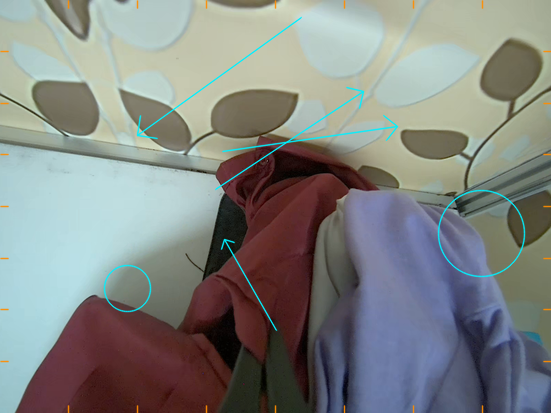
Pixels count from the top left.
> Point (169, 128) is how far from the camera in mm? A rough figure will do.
Approximately 284 mm
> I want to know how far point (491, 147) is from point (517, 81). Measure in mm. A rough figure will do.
Approximately 112 mm
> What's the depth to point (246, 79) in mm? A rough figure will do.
Approximately 237 mm
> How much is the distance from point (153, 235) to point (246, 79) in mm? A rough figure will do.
Approximately 195 mm
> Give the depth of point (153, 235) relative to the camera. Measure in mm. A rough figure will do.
Approximately 266 mm
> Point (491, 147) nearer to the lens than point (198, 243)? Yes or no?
No
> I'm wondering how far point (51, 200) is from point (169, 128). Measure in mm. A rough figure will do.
Approximately 153 mm
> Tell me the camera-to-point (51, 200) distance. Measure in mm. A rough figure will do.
Approximately 248 mm
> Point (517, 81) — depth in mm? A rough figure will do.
Approximately 252 mm
